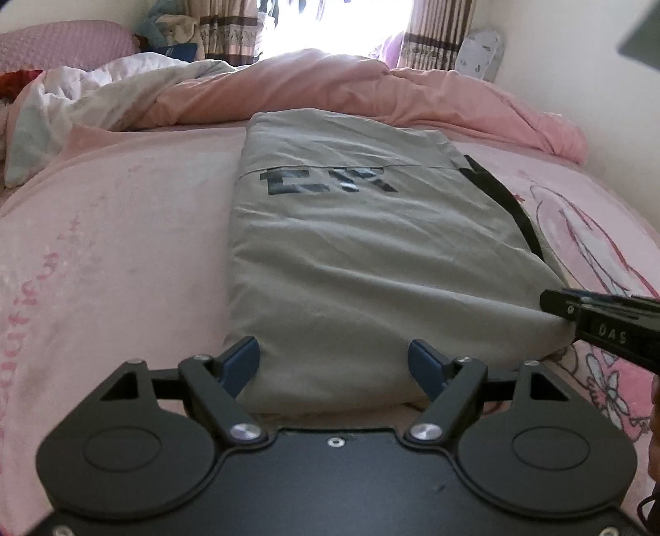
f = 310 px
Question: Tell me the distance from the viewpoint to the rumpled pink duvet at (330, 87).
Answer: 635 millimetres.

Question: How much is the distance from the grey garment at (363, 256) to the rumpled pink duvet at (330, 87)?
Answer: 604 millimetres.

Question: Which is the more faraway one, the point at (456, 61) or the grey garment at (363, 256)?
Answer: The point at (456, 61).

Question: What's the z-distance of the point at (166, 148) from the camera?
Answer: 421 millimetres.

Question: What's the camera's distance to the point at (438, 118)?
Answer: 708 millimetres.

